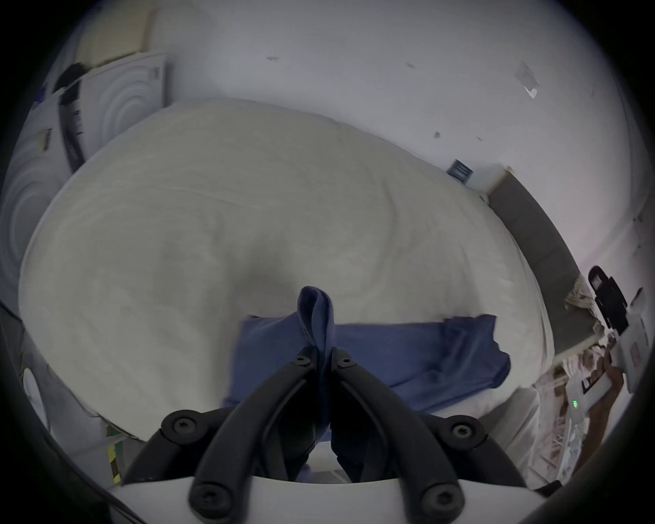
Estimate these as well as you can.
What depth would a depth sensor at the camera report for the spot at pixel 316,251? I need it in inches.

about 12.1 inches

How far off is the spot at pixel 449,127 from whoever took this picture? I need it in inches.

about 31.2 inches

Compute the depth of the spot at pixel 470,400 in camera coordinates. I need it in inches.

about 9.8 inches

